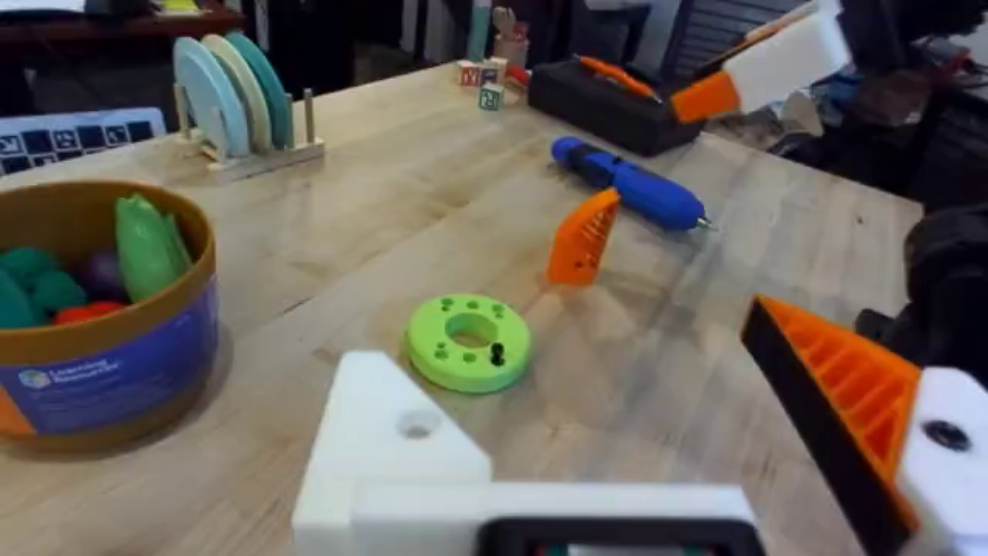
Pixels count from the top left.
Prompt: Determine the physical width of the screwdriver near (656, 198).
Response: 0.042m

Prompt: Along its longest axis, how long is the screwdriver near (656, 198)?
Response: 0.211m

